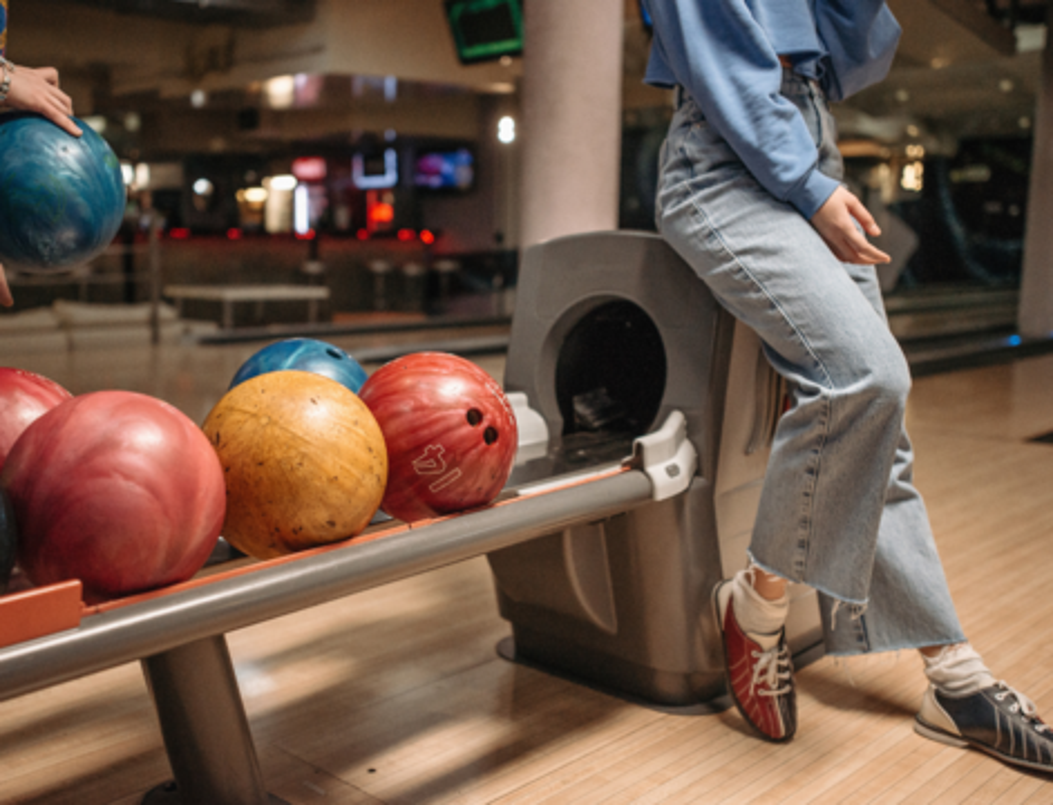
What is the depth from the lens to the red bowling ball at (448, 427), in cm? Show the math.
Opposite edges: (437, 351), (437, 515)
True size across the line of sight ≈ 19.6 cm
Apparent size = 515 - 351 = 164 px
Focal length ≈ 1000 px
Distance = focal length * true size / apparent size = 1000 * 19.6 / 164 = 119.5 cm
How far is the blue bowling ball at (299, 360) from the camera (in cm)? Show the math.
Opposite edges: (236, 372), (367, 377)
True size across the line of sight ≈ 17.7 cm
Apparent size = sqrt((367 - 236)^2 + (377 - 372)^2) = 131 px
Distance = focal length * true size / apparent size = 1000 * 17.7 / 131 = 135.1 cm
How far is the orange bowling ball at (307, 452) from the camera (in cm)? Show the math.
Opposite edges: (289, 369), (289, 552)
True size across the line of sight ≈ 19.3 cm
Apparent size = 552 - 369 = 183 px
Distance = focal length * true size / apparent size = 1000 * 19.3 / 183 = 105.5 cm
